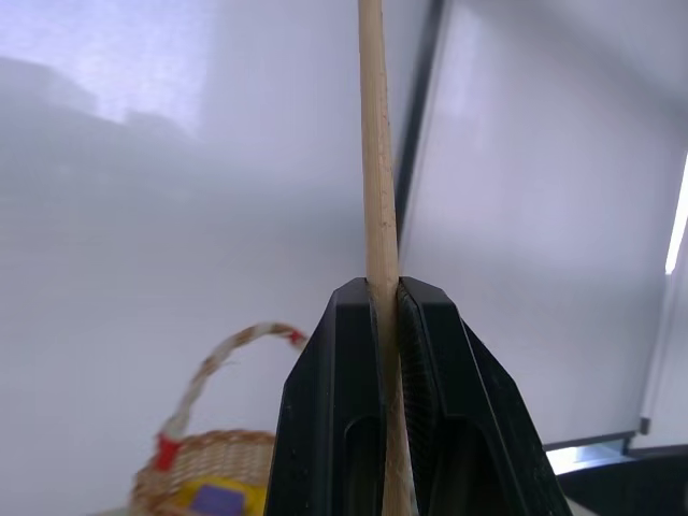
point (313, 345) z distance from camera	74mm
point (491, 405) observed depth	63mm
point (436, 380) camera range	65mm
point (450, 477) z distance from camera	64mm
depth of point (302, 390)	66mm
Distance (point (302, 390), point (436, 380))	21mm
depth to point (297, 366)	71mm
